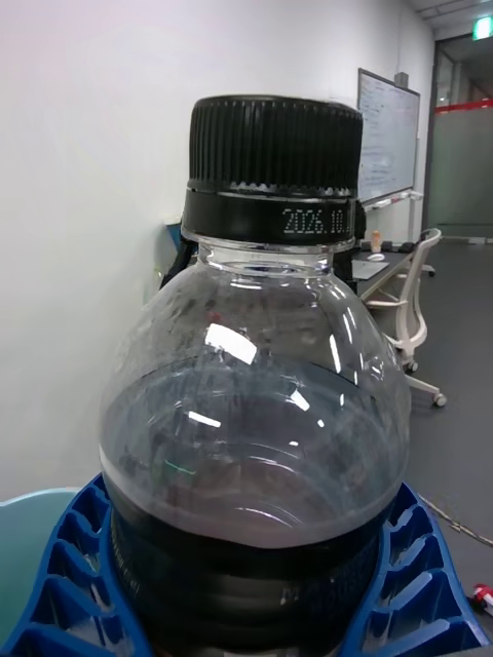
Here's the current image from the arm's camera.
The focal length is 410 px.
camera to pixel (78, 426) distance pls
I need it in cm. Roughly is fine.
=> About 163 cm
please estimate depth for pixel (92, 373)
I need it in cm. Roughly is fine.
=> About 165 cm
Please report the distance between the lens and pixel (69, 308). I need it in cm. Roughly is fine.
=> About 152 cm
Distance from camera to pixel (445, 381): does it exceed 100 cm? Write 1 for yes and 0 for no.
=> 1
